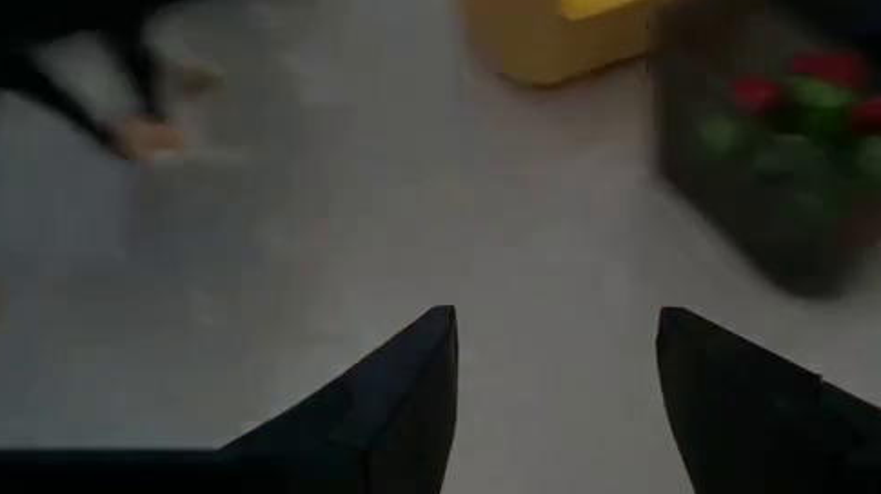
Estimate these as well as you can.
What's the forward offset of the red radish @ (836, 68) from the fingertips along the tool axis?
A) 33.8 centimeters
B) 23.9 centimeters

B

quick check: the red radish @ (836, 68) left or right of the tool tip
A) left
B) right

B

To get the red radish @ (836, 68) straight ahead of the gripper, up or down in its camera view?
A) down
B) up

B

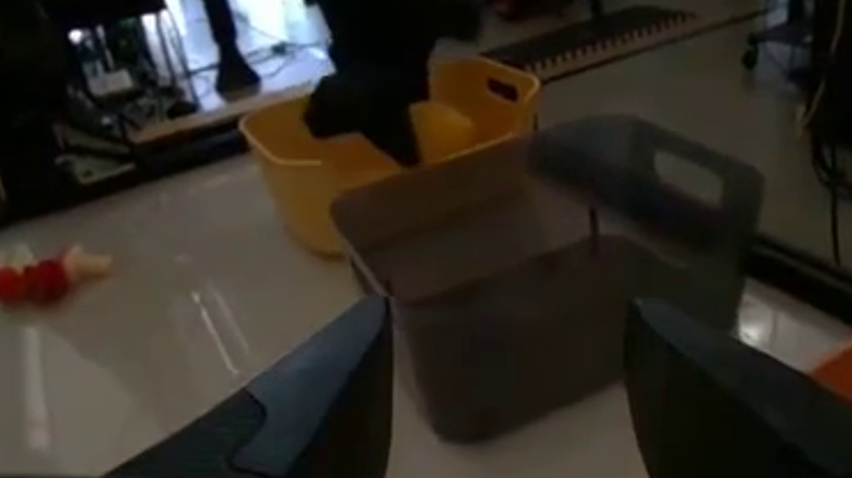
What's the forward offset of the grey basket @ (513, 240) from the fingertips along the tool axis?
A) 11.0 centimeters
B) 33.7 centimeters
C) 19.3 centimeters

B

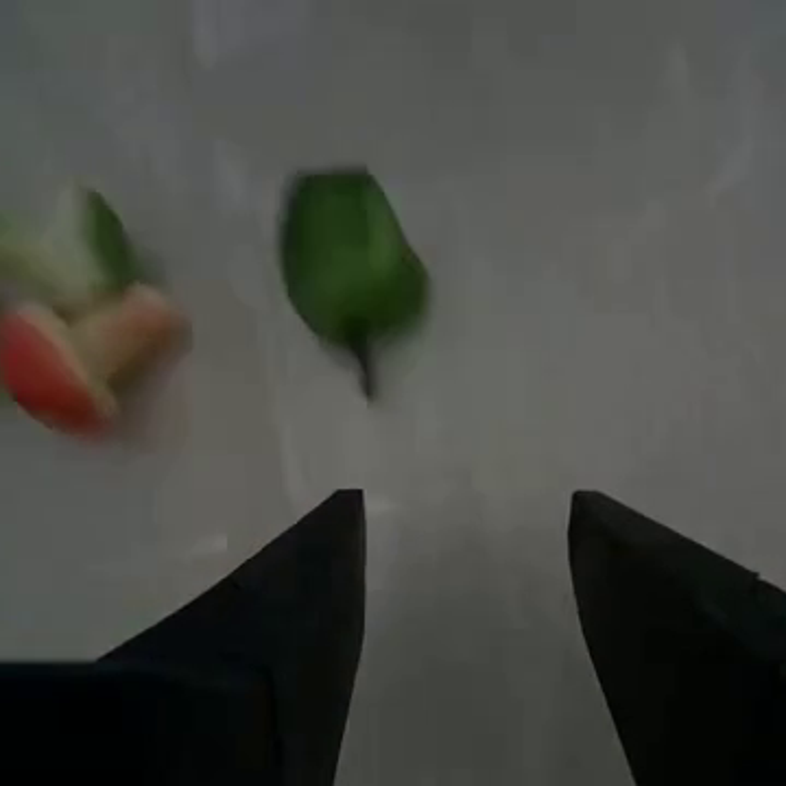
What's the forward offset of the red radish @ (60, 359) from the fingertips along the tool axis?
A) 3.4 centimeters
B) 1.7 centimeters

A

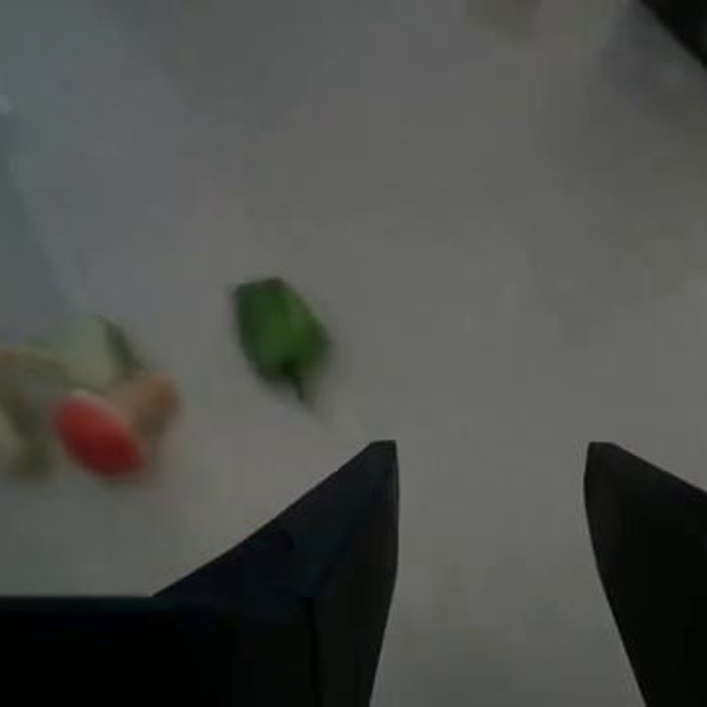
What's the forward offset of the red radish @ (107, 425) from the fingertips along the tool axis?
A) 7.6 centimeters
B) 5.1 centimeters

A

